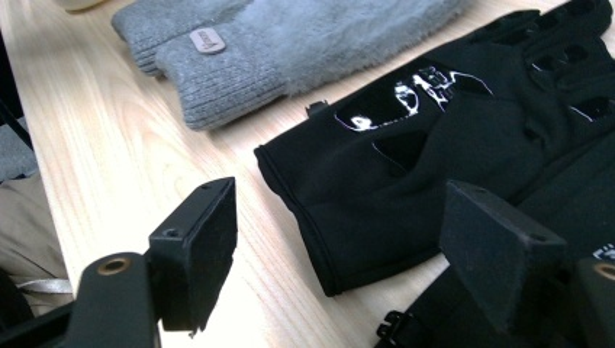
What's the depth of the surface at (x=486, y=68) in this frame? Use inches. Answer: The camera is 6.5 inches from the surface at (x=486, y=68).
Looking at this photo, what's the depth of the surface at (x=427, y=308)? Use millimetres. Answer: It's roughly 113 millimetres from the lens.
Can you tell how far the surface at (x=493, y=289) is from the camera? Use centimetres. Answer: I'd estimate 7.1 centimetres.
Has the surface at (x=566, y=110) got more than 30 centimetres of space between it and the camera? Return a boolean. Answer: false
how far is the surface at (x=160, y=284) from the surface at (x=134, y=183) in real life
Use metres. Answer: Just about 0.141 metres.
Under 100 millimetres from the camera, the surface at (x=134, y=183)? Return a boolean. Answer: false
